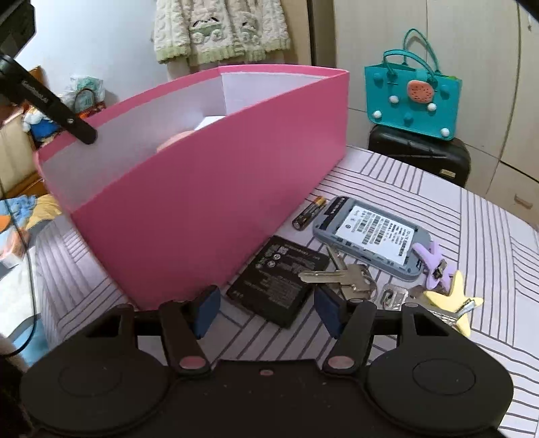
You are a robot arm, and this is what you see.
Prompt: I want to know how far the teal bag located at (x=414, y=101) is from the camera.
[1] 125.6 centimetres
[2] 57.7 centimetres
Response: [2]

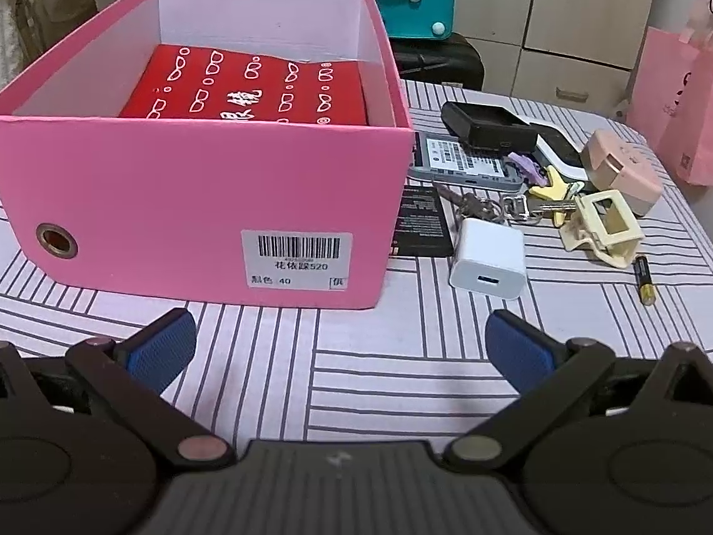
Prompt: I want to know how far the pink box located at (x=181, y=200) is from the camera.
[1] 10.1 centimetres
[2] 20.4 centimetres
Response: [2]

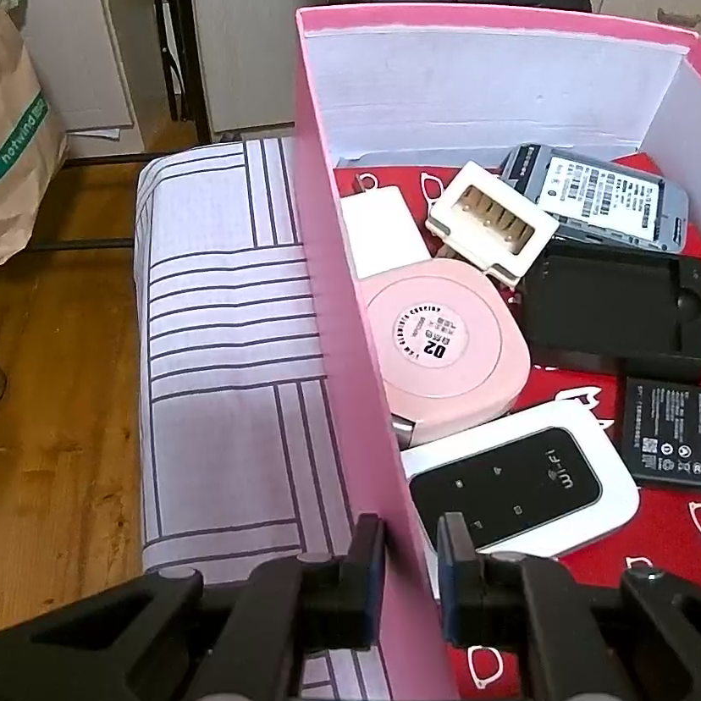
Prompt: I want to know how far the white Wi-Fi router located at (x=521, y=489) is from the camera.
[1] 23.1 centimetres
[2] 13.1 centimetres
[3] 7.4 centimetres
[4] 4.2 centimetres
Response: [1]

